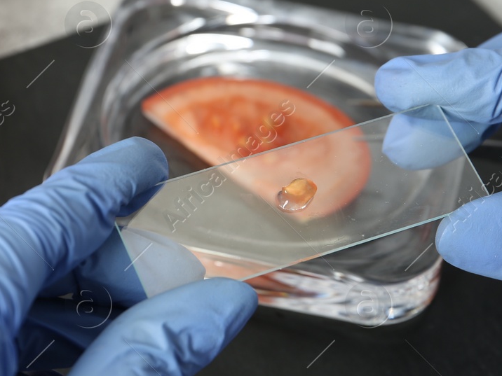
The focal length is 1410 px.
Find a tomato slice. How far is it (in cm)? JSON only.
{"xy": [266, 129], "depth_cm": 31.9}
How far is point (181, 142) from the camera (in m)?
0.32
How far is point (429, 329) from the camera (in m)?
0.30
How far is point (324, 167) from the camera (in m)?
0.28
